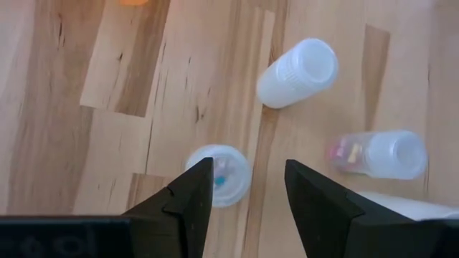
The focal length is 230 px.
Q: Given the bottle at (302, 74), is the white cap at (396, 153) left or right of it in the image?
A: Right
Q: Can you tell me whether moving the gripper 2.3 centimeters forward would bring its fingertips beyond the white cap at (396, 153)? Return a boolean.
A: False
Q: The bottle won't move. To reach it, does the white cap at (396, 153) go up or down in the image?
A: Up
